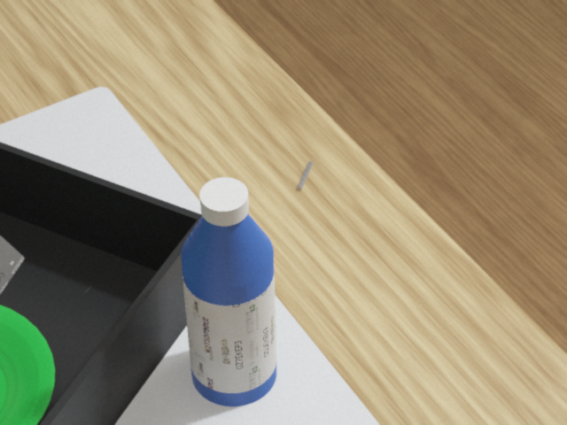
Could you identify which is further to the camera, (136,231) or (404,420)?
(136,231)

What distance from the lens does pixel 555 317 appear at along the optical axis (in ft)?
7.163

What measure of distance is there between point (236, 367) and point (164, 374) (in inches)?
2.86

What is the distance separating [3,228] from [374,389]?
0.316 m

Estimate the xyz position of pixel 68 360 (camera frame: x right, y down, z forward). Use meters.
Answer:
(-0.151, 0.104, 1.104)

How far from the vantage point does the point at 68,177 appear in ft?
3.736

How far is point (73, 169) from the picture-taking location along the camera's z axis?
3.731 feet

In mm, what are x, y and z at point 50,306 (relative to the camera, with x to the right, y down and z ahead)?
(-168, 68, 1140)

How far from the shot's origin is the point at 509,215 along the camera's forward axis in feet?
7.627

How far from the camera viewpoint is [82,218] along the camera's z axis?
45.81 inches

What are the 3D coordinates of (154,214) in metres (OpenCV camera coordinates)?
(-0.092, 0.002, 1.119)

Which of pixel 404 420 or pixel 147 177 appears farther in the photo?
pixel 147 177

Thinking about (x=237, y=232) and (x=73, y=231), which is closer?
(x=237, y=232)

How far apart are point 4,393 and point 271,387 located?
7.20 inches

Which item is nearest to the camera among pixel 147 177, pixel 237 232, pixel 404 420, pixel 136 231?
pixel 237 232

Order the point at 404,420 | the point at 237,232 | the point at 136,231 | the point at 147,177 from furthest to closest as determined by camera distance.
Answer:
the point at 147,177, the point at 136,231, the point at 404,420, the point at 237,232

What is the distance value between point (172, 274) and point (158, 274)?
1.5 cm

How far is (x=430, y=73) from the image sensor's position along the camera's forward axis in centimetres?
255.6

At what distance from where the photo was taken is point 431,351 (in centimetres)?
111.1

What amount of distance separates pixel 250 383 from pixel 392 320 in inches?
5.01

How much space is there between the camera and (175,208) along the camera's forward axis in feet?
3.634

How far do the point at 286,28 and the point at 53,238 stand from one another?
4.930ft

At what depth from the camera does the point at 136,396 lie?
1085 mm
